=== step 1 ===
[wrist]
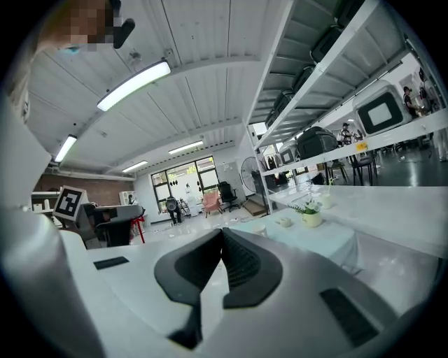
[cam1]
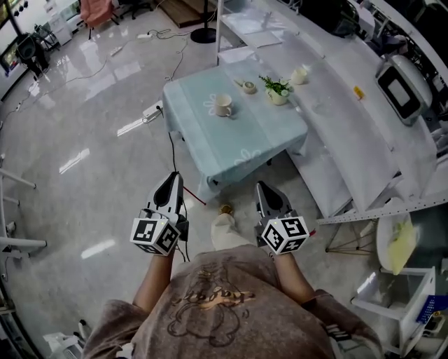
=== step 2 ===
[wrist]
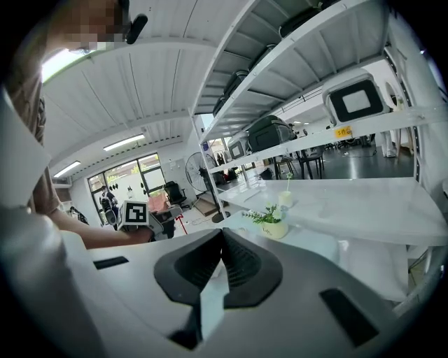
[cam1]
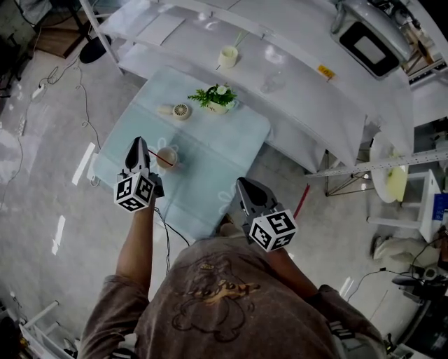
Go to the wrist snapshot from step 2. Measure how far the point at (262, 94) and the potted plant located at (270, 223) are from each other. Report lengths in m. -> about 0.83 metres
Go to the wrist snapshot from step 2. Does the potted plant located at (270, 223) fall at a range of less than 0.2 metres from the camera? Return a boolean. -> false
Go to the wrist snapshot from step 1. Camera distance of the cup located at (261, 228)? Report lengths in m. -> about 0.51 metres
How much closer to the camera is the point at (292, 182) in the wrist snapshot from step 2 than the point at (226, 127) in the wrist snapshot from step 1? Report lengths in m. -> 2.15 metres
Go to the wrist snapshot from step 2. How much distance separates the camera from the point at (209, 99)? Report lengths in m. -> about 1.13 metres
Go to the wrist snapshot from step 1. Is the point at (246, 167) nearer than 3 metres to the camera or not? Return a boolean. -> true
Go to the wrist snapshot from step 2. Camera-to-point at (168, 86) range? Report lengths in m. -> about 1.60 metres
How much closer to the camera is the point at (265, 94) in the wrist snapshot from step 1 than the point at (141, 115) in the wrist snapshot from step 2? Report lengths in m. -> 1.06 metres
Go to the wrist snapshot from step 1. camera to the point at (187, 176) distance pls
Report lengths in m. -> about 4.76 metres
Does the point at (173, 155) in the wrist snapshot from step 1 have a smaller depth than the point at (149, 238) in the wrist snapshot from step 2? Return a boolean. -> false
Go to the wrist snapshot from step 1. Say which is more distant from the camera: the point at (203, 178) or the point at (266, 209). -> the point at (203, 178)
